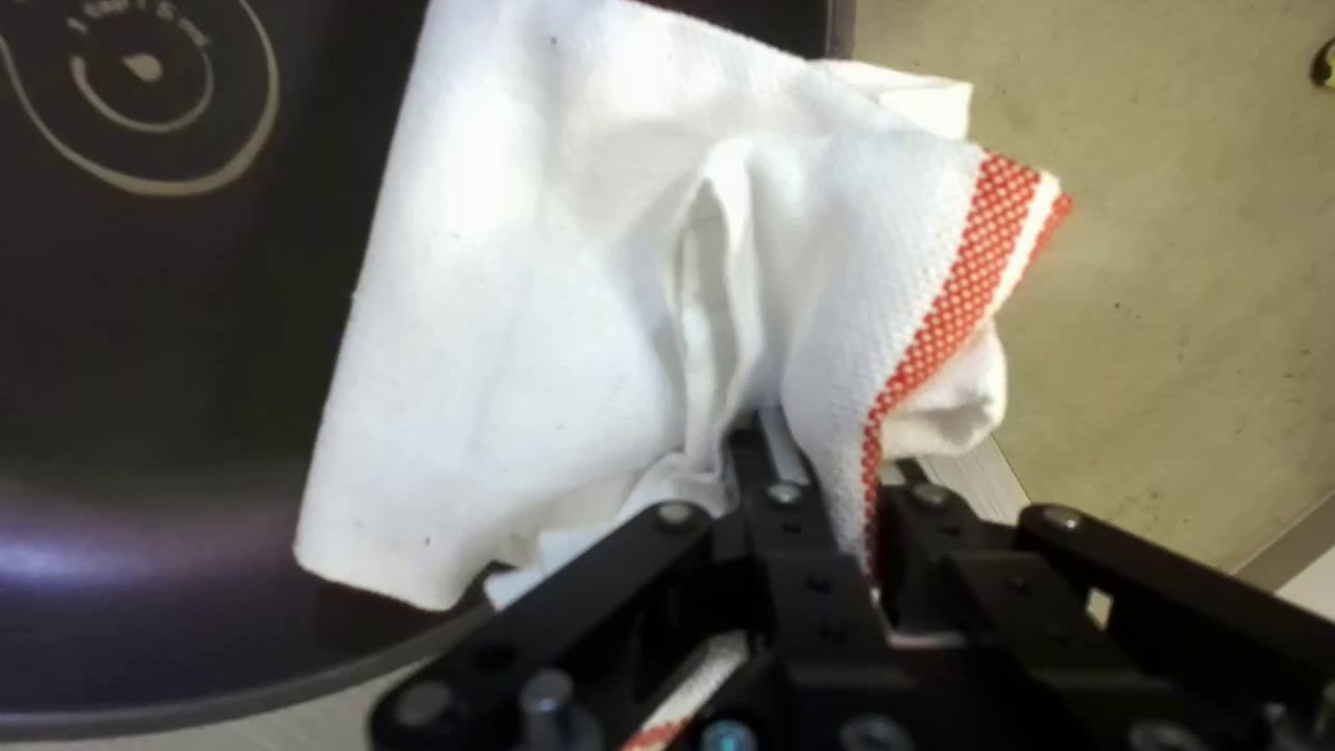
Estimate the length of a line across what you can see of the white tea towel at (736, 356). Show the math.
Physical size: about 12.7 cm
Opposite edges: (365, 264), (996, 421)
Size in pixels = sqrt((996 - 365)^2 + (421 - 264)^2) = 650 px
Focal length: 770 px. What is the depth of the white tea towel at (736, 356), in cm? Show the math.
Distance = focal length * physical size / size in pixels = 770 * 12.7 / 650 = 15.0 cm
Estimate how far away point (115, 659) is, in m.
0.20
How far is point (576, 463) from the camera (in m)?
0.16
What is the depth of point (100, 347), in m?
0.20
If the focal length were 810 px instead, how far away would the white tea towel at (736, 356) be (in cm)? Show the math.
Distance = focal length * physical size / size in pixels = 810 * 12.7 / 650 = 15.8 cm
